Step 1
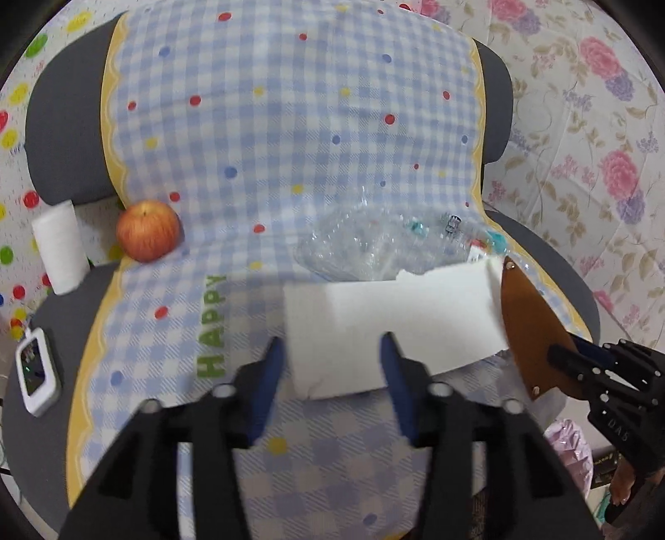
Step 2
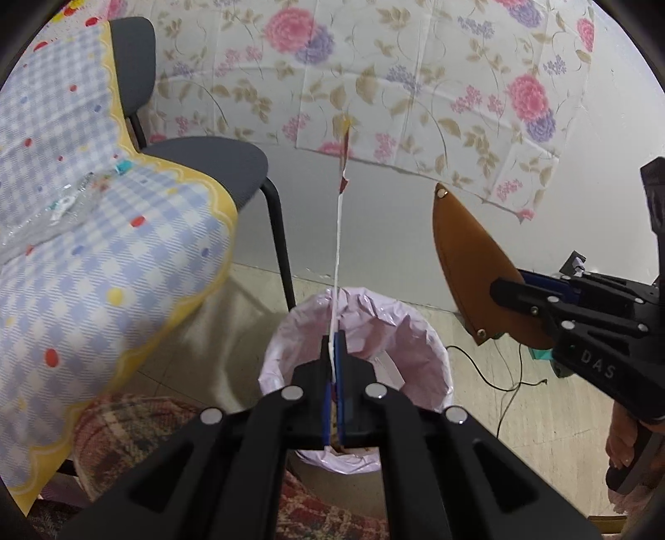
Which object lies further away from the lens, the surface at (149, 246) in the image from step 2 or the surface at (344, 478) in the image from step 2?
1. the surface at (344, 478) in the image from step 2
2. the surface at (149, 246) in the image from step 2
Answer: 1
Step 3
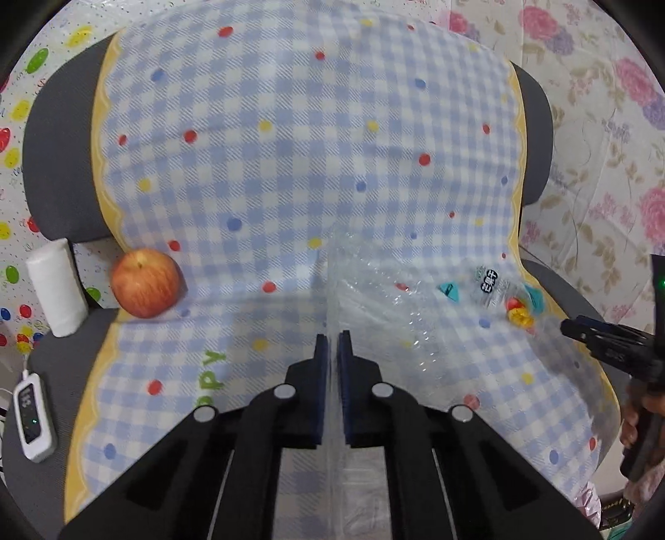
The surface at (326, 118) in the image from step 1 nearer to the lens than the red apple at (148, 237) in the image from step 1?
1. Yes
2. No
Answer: 2
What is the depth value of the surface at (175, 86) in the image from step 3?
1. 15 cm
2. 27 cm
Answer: 1
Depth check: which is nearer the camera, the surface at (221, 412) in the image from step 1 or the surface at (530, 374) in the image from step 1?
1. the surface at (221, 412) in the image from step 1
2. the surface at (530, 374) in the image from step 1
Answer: 1
